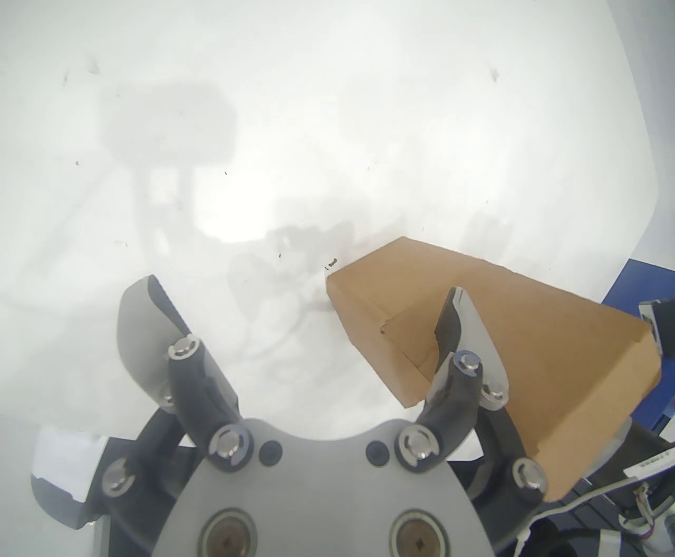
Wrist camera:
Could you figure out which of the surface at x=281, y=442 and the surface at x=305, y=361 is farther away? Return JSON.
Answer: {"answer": "surface at x=305, y=361"}
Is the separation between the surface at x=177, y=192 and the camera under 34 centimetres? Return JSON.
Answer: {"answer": true}
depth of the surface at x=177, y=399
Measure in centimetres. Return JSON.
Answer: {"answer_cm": 7.0}
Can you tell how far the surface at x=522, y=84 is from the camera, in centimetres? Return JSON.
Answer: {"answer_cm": 21.2}
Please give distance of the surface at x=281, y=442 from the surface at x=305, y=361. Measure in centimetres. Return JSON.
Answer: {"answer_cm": 17.8}
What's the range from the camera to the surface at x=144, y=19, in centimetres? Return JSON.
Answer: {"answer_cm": 11.9}
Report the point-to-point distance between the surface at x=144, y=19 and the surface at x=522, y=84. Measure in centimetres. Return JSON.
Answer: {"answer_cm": 29.2}
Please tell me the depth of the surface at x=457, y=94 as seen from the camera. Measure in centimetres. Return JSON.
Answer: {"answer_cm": 19.5}
